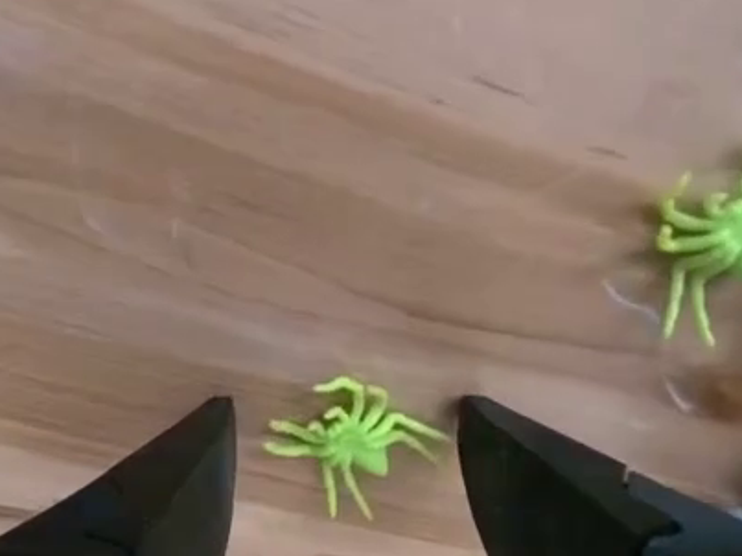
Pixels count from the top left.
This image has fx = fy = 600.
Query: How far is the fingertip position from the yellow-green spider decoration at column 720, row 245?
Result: 2.5 inches
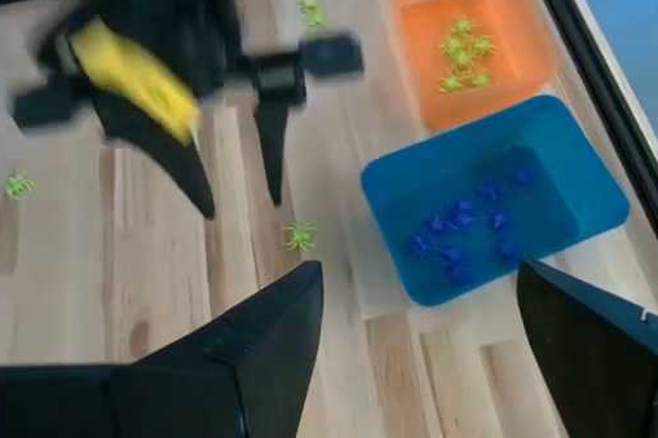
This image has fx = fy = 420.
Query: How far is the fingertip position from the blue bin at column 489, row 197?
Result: 11.7 inches
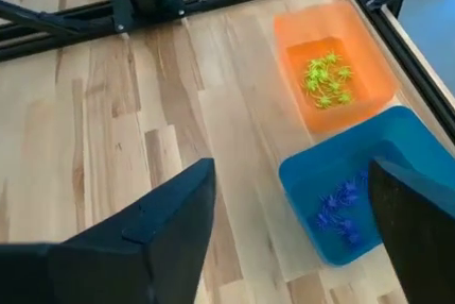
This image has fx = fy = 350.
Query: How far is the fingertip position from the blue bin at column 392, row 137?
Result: 15.5 inches
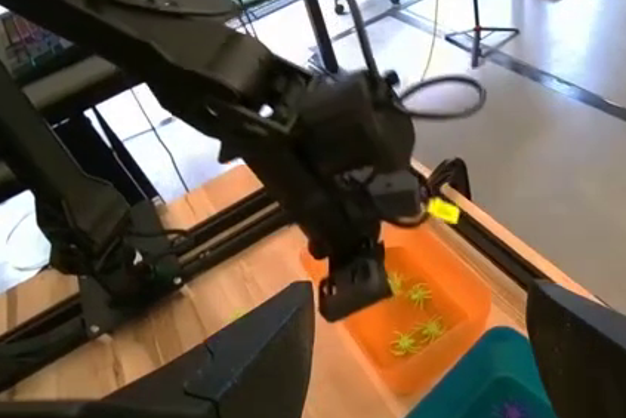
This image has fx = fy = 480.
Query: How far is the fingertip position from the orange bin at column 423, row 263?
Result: 17.7 inches
